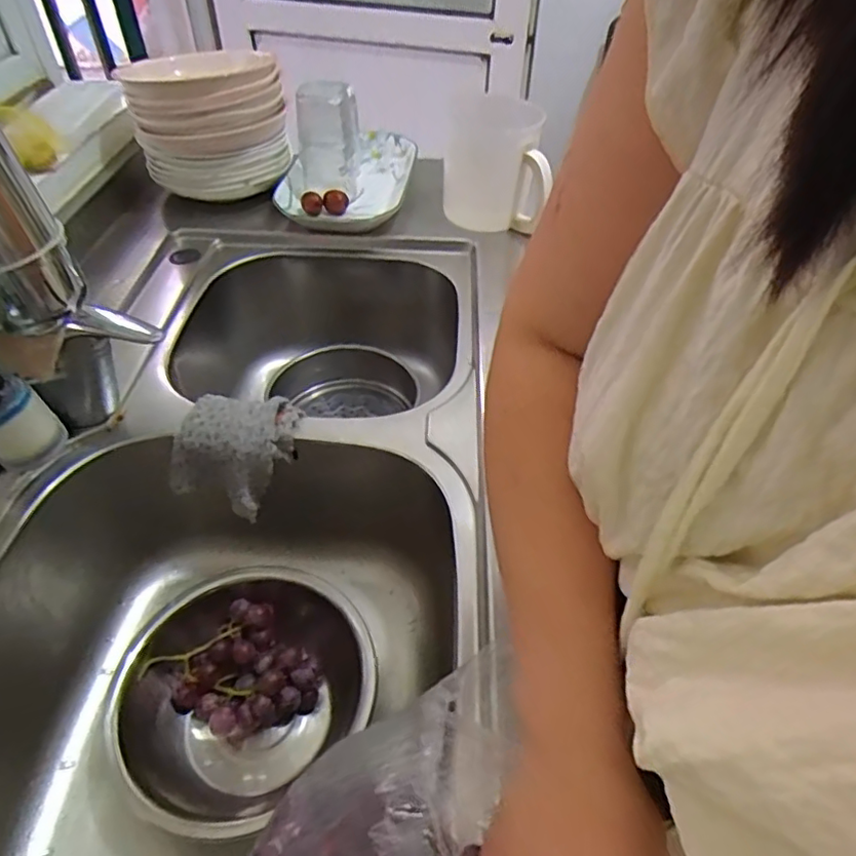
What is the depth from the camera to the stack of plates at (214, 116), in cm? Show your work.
Opposite edges: (126, 106), (285, 106)
Actual size across the view: about 21.7 cm
Size in the image = 285 - 126 = 159 px
Focal length: about 600 px
Distance = focal length * actual size / size in the image = 600 * 21.7 / 159 = 81.9 cm
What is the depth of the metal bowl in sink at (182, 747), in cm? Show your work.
Opposite edges: (107, 703), (375, 703)
Actual size across the view: about 24.2 cm
Size in the image = 375 - 107 = 268 px
Distance = focal length * actual size / size in the image = 600 * 24.2 / 268 = 54.2 cm
